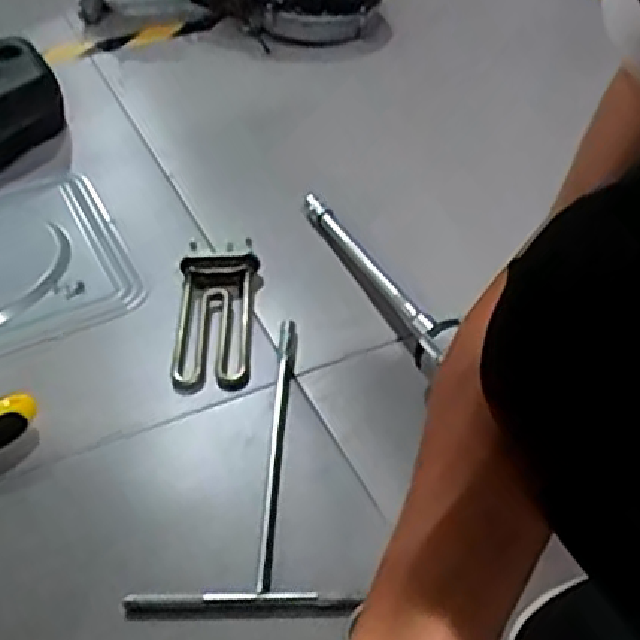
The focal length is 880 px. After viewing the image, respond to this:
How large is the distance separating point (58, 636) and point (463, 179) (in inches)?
37.12

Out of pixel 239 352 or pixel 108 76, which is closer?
pixel 239 352

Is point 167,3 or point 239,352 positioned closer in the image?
point 239,352

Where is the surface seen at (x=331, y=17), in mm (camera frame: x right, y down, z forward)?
(17, -435, 1252)

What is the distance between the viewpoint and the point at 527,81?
1.37 meters

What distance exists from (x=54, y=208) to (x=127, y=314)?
247mm

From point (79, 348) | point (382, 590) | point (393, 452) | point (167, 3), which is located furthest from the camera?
point (167, 3)

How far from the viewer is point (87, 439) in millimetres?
714

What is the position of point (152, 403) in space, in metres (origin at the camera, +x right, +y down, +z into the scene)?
(-0.141, 0.070, 0.745)

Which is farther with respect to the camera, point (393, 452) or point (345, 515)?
point (345, 515)

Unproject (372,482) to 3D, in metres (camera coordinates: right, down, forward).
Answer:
(0.042, 0.131, 0.709)

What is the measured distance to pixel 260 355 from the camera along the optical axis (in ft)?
2.53

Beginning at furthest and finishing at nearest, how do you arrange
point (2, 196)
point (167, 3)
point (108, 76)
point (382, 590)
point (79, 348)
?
point (167, 3)
point (108, 76)
point (2, 196)
point (79, 348)
point (382, 590)

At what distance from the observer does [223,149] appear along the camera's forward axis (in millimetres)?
1087

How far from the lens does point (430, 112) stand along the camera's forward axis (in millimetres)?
1305

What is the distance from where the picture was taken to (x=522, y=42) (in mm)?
1371

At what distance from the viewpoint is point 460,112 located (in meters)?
1.32

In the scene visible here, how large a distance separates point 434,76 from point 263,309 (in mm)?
648

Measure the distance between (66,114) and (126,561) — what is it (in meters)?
0.65

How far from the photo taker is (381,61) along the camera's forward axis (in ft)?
4.14

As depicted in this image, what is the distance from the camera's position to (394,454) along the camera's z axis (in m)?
0.72

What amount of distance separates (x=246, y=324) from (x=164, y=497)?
0.617 ft

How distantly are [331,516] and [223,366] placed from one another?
0.561ft
